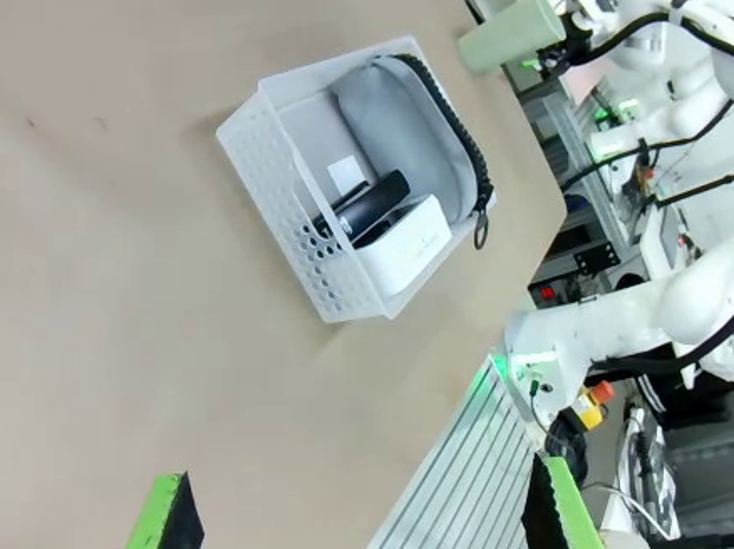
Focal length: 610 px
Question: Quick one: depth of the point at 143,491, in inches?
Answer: Approx. 14.1in

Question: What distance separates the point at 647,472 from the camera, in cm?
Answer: Approx. 117.9cm

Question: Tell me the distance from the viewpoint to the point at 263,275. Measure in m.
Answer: Approx. 0.492m

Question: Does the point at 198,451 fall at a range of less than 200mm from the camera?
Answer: Nope

